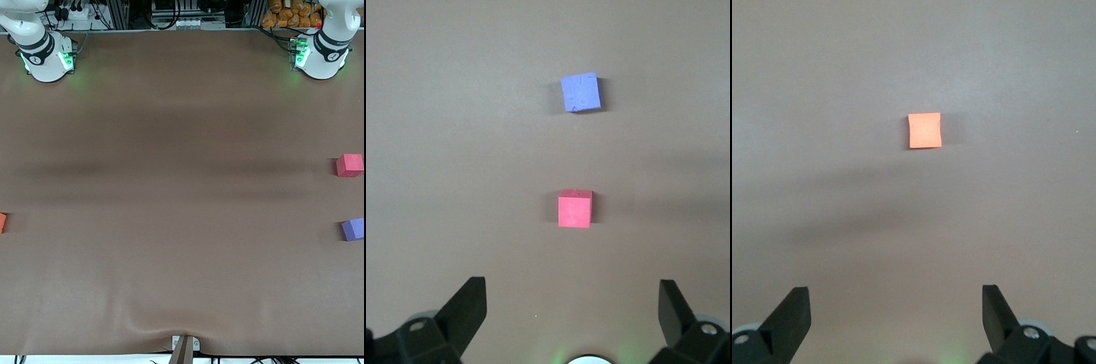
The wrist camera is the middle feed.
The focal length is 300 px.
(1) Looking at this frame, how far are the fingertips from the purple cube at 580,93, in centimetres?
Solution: 41.3 cm
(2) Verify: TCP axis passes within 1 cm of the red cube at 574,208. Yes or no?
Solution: no
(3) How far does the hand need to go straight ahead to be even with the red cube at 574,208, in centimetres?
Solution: 39.2 cm
